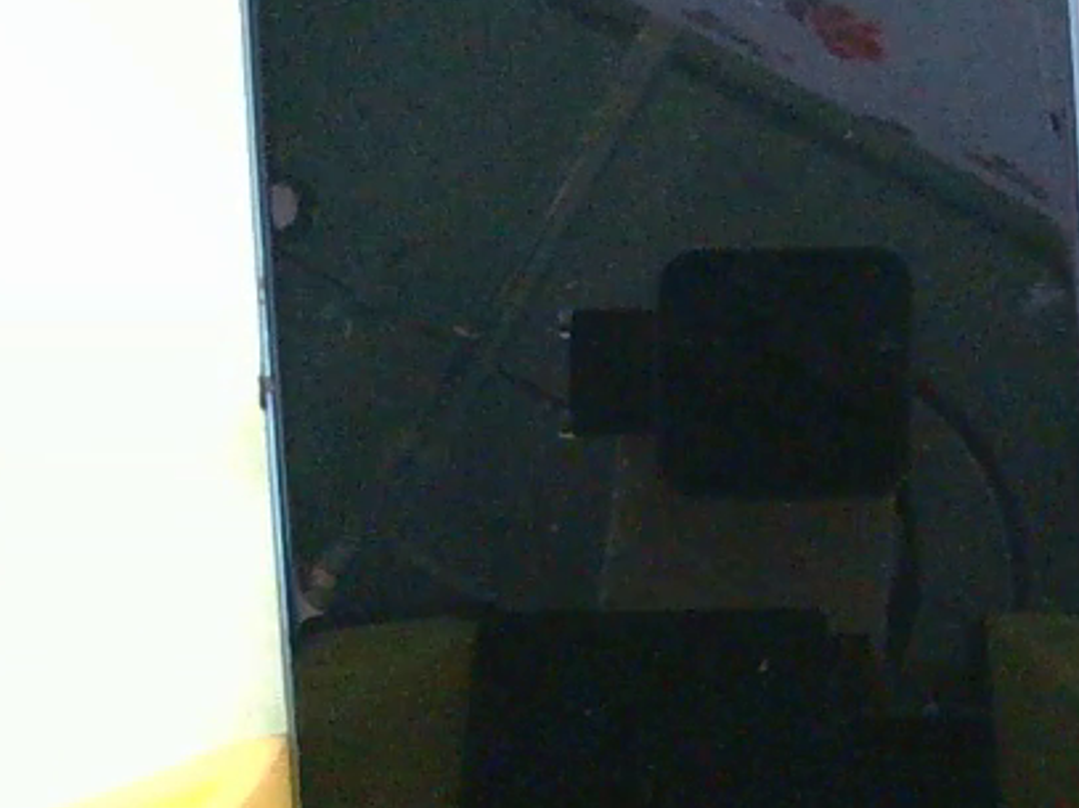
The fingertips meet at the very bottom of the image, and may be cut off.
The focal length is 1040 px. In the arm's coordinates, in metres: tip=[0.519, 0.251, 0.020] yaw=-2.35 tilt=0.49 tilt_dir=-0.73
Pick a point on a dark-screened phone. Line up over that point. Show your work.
Dark-screened phone: at (672, 358)
Going straight down, the gripper lands at: (710, 790)
Error right in the picture: about -0.003 m
Error up in the picture: about 0.038 m
Picture right, in the arm's axes = (cos(yaw), sin(yaw)) = (cos(-2.35), sin(-2.35)) = (-0.703, -0.711)
Picture up, in the arm's axes = (-sin(yaw), cos(yaw)) = (0.711, -0.703)
Move = error right * picture right + error up * picture up = -0.003 * (-0.703, -0.711) + 0.038 * (0.711, -0.703) = (0.029, -0.025) m
Goal = tip + move = (0.519, 0.251) + (0.029, -0.025) = (0.548, 0.226) m
Length of the move = sqrt(0.029^2 + (-0.025)^2) = 0.038 m
Already lined up (within 0.02 m)? 0.038 >= 0.02, so no
